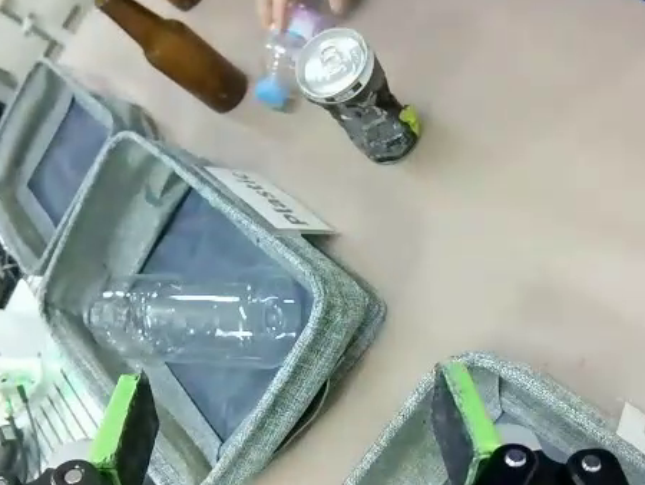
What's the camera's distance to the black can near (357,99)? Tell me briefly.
0.340 metres.

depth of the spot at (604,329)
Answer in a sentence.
The spot at (604,329) sits about 0.329 metres away.

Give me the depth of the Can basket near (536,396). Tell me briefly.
0.264 metres from the camera.

